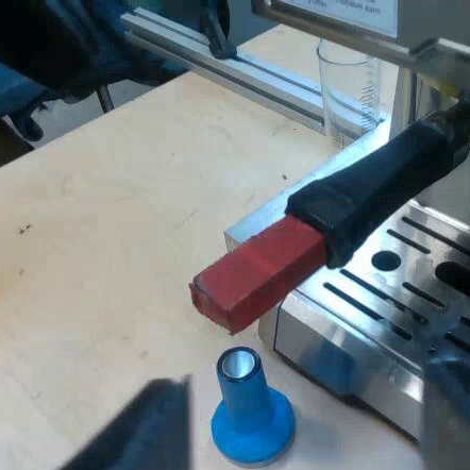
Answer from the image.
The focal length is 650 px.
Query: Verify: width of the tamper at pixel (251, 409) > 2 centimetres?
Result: yes
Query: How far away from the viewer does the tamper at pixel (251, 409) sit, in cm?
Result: 36.4 centimetres
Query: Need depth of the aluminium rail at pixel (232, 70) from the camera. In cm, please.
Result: 67.8 centimetres
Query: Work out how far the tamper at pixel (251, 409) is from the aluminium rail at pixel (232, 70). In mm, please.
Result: 425 millimetres
